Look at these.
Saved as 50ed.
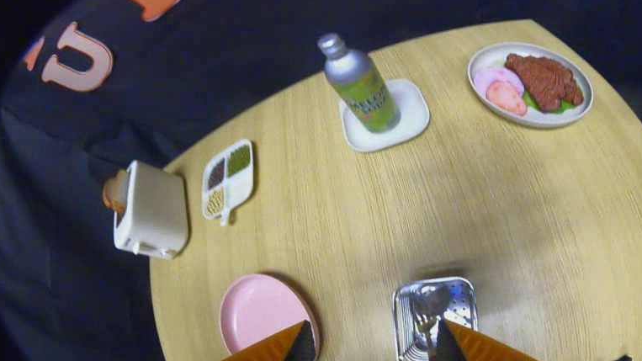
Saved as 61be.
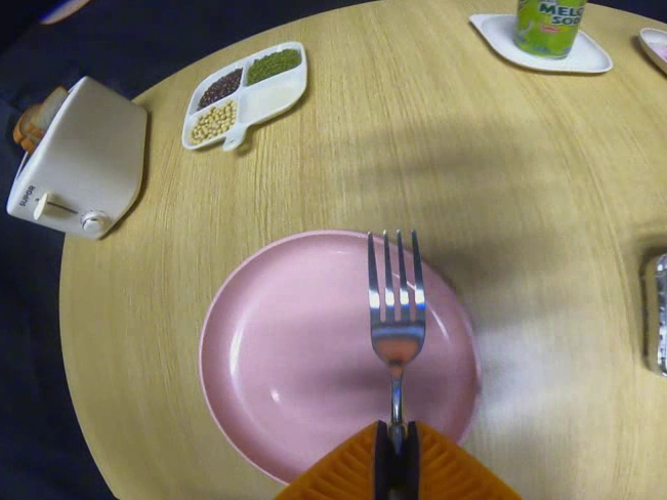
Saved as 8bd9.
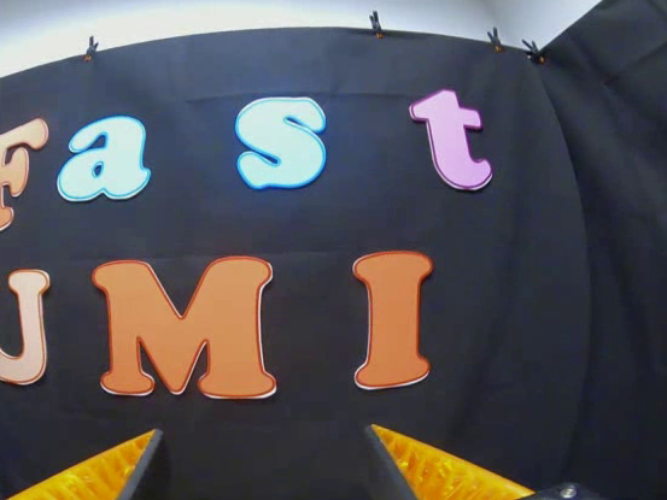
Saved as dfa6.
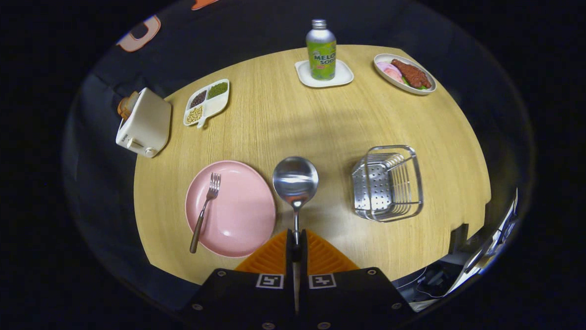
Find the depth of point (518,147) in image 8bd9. 32 inches.
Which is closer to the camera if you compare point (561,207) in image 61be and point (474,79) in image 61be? Point (561,207) in image 61be.
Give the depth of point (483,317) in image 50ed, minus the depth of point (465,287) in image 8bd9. -19 inches.
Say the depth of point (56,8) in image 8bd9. 35 inches.
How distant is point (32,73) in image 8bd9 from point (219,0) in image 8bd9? 24 inches.
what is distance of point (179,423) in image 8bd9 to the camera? 25 inches.
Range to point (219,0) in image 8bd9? 37 inches.
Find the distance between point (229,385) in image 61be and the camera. 10 inches.
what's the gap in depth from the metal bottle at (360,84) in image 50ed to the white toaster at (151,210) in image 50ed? 8 inches.
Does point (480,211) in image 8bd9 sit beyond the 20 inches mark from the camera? Yes.
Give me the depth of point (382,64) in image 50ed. 19 inches.
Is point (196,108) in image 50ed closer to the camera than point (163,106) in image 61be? No.
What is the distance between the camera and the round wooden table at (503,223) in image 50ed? 11 inches.
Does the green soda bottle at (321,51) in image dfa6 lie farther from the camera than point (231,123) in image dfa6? No.
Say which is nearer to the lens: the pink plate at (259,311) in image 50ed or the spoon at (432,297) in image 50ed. The spoon.
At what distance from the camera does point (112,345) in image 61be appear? 13 inches.
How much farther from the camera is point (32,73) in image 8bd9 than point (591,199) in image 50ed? 22 inches.
